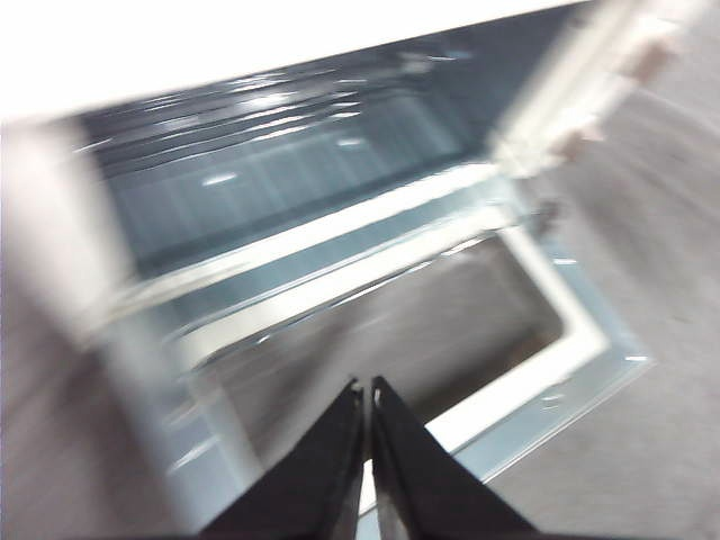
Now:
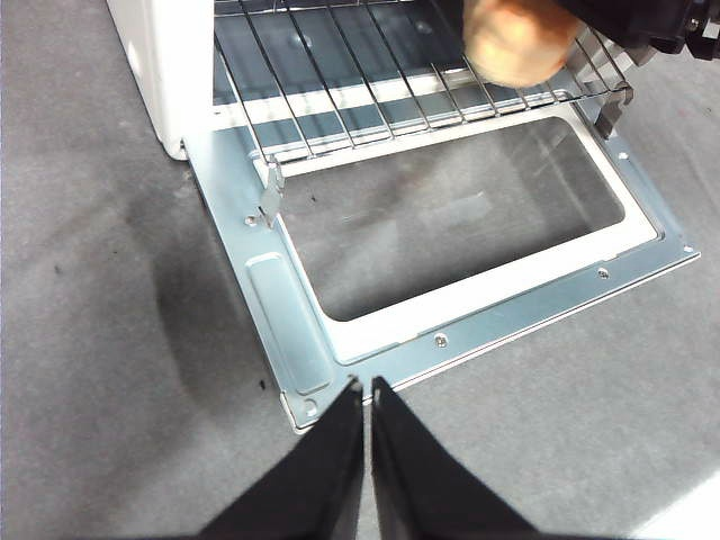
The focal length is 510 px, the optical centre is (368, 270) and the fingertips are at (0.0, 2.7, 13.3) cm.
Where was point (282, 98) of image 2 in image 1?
[199, 264]
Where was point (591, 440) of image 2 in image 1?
out of view
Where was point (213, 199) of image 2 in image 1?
[132, 397]
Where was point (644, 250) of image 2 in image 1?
[593, 368]
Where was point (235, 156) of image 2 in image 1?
[153, 342]
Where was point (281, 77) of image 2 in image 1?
[200, 235]
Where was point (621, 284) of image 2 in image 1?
[572, 412]
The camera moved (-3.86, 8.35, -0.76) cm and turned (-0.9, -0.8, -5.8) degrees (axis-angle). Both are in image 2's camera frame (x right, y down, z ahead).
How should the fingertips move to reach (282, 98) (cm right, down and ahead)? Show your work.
Same point in image 1: (199, 264)
Lens distortion: small
With the camera's turn undone = (199, 264) rotated by (0.9, 0.8, 5.8) degrees = (209, 239)
Parallax in y = 239 - 98 = 141 px
Pixels from centre = 239 - 270 = -31 px
Depth = (focal length * move down - pixels from centre * move ahead) / parallax = (510 * 8.35 - (-31) * (-0.76)) / 141 = (4258.5 - 23.56) / 141 = 4234.94 / 141 = 30.0 cm
Right of the camera = (x - centre x) * depth / focal length = (282 - 368) * 30.0 / 510 = -5.1 cm
Down from the camera = (y - centre y) * depth / focal length = (98 - 270) * 30.0 / 510 = -10.1 cm
From the fingertips = (right, down, depth) - fingertips = (-5.1, -10.1, 30.0) - (0.0, 2.7, 13.3) = (-5.1, -12.8, 16.7) cm
Would closing now pinch that exact spot? no
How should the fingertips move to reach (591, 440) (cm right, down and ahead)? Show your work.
Same point in image 1: out of view, so can't triangulate
Depth by eye ~ 31.1 cm
Right of the camera = (x - centre x) * depth / focal length = (591 - 368) * 31.1 / 510 = 13.6 cm
Down from the camera = (y - centre y) * depth / focal length = (440 - 270) * 31.1 / 510 = 10.4 cm
From the fingertips = (right, down, depth) - fingertips = (13.6, 10.4, 31.1) - (0.0, 2.7, 13.3) = (13.6, 7.7, 17.8) cm
Would closing now pinch that exact spot? no
